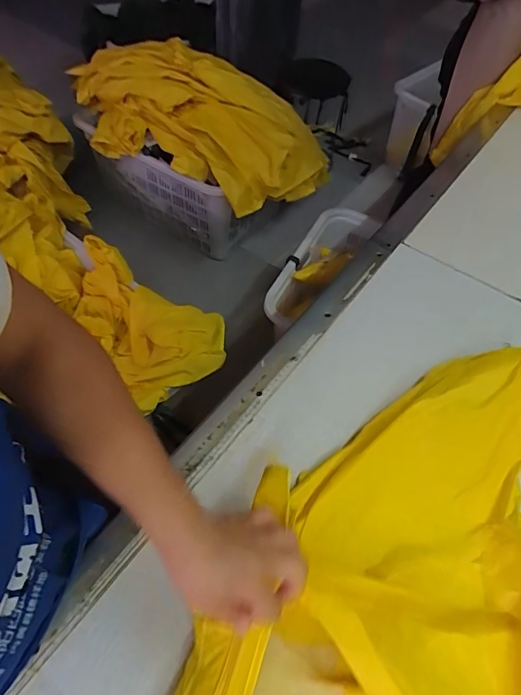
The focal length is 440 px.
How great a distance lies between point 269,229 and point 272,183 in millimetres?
549

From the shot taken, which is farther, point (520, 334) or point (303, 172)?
point (303, 172)

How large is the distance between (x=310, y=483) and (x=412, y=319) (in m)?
0.377

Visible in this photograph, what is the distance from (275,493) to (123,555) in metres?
0.187

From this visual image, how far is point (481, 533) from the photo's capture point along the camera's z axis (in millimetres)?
493

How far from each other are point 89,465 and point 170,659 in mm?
231

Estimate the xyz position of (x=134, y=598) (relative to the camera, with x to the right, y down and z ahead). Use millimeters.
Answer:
(-133, 265, 465)

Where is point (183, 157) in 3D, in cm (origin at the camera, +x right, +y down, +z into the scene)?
(-26.0, -64.2, 149.0)

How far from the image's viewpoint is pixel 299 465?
54.7 centimetres

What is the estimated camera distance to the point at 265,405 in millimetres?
607

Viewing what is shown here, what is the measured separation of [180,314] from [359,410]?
720 mm

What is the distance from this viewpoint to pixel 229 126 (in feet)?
4.986

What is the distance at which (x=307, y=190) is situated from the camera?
1.690 m

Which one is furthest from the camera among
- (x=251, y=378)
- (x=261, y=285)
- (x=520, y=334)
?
(x=261, y=285)

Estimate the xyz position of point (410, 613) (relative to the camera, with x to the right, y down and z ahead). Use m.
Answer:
(0.150, 0.265, 0.439)

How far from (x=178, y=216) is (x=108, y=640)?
5.324 feet

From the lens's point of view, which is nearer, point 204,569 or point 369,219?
point 204,569

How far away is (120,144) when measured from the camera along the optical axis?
1.550 m

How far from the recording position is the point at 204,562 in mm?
364

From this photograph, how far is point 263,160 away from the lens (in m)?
1.545

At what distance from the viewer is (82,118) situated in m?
1.638

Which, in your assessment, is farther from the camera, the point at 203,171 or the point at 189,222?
the point at 189,222

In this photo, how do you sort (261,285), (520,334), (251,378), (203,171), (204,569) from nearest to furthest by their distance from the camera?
(204,569)
(251,378)
(520,334)
(203,171)
(261,285)
